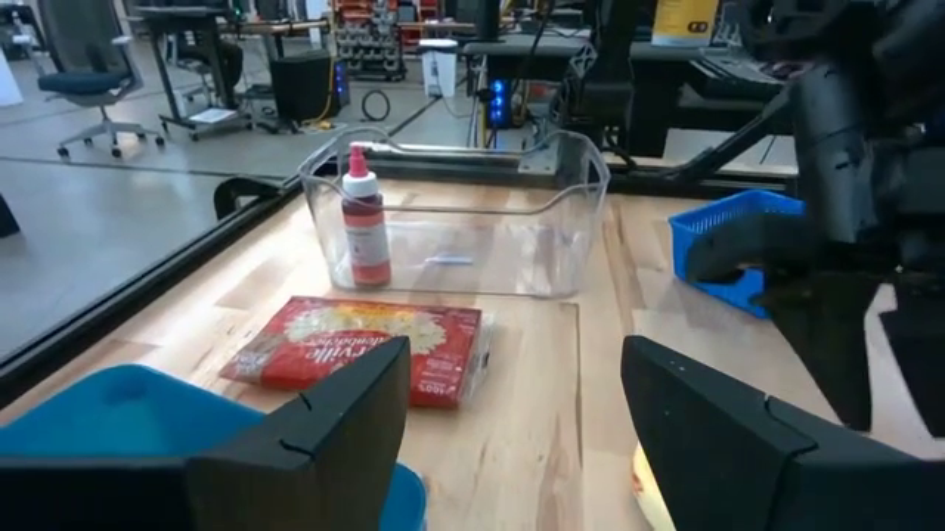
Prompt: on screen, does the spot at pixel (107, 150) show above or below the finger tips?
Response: above

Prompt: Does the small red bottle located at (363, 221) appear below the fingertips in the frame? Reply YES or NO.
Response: NO

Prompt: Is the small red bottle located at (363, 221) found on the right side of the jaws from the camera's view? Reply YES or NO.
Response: NO

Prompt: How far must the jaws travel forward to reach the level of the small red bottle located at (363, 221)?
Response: 27.6 cm

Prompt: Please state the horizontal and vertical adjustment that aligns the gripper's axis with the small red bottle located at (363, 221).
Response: left 10.1 cm / down 3.9 cm

